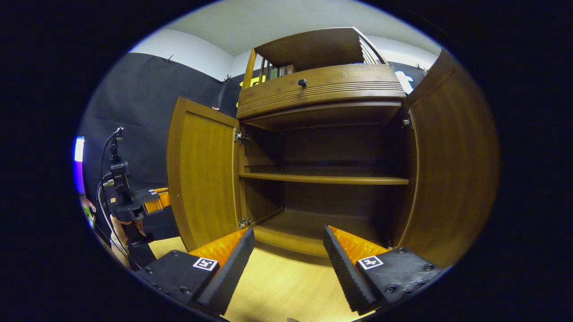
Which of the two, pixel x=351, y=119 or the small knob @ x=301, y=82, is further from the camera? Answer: Pixel x=351, y=119.
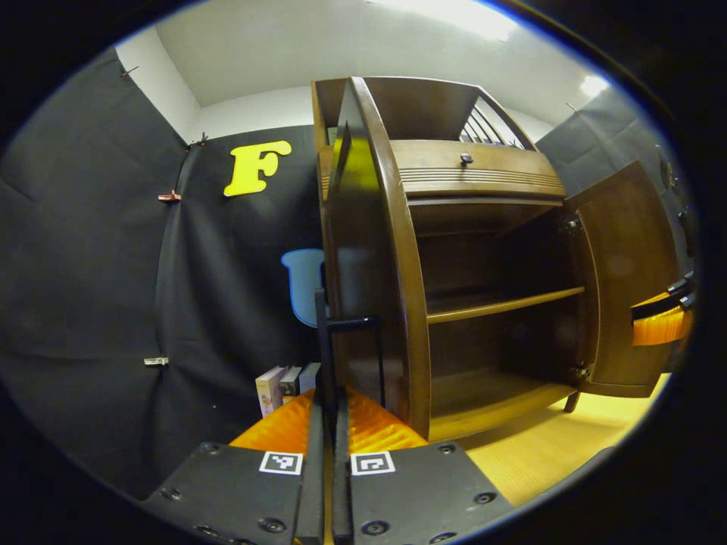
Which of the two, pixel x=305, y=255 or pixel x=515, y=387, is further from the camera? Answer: Pixel x=305, y=255.
